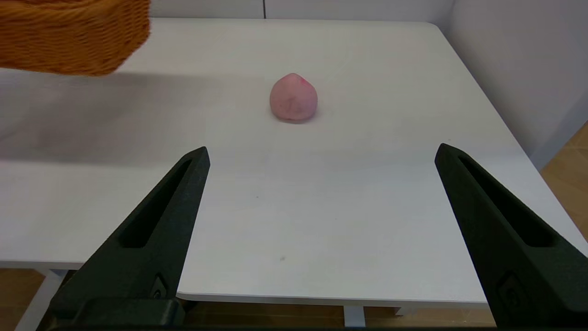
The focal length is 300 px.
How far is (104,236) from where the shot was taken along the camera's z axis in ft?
0.899

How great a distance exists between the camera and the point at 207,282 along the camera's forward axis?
0.796ft

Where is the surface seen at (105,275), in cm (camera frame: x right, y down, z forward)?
(-4.3, 2.4, 6.6)

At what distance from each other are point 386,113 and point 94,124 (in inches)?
15.28

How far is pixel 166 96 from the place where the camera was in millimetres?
433

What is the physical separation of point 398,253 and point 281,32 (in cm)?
48.5

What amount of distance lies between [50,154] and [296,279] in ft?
1.083

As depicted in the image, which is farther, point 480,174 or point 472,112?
point 472,112

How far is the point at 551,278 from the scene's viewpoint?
0.067 metres

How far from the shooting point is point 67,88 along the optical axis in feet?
1.492

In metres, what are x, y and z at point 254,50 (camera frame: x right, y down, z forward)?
(-0.072, -0.211, 0.532)

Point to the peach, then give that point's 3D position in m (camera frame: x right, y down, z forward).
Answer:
(292,97), at (-0.002, -0.087, 0.371)

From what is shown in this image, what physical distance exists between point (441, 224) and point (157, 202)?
10.43 inches

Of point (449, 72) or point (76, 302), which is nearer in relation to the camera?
point (76, 302)

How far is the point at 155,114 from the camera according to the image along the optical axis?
40.3cm

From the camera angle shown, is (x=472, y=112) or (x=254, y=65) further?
(x=254, y=65)

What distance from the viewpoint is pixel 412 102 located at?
16.44 inches

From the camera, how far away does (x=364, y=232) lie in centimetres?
27.4
